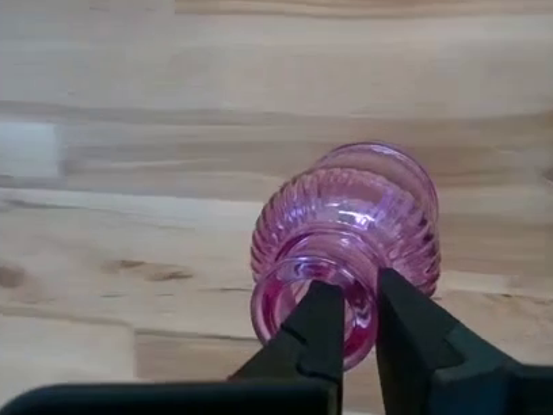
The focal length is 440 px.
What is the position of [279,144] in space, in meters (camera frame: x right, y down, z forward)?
(0.003, -0.036, 0.253)

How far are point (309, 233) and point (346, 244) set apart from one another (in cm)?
1.0

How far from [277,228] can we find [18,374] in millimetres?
328

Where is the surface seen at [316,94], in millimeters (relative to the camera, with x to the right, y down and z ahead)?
(22, -62, 240)

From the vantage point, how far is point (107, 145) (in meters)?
0.286

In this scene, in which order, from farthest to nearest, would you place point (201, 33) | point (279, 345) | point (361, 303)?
point (201, 33), point (361, 303), point (279, 345)

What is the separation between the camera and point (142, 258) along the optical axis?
296mm

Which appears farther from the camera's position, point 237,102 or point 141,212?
point 141,212

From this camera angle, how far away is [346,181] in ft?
0.401

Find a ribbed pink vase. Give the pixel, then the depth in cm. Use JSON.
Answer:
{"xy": [346, 247], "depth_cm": 10.6}

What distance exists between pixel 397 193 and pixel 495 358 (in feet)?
0.214

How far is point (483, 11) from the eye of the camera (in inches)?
8.19

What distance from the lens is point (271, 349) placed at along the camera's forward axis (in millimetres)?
67

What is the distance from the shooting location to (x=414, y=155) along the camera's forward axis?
0.231 meters

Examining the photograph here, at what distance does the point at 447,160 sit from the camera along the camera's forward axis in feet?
0.743

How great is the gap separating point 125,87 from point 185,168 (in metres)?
0.060

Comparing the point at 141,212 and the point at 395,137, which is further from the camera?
the point at 141,212

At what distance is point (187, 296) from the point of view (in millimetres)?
292
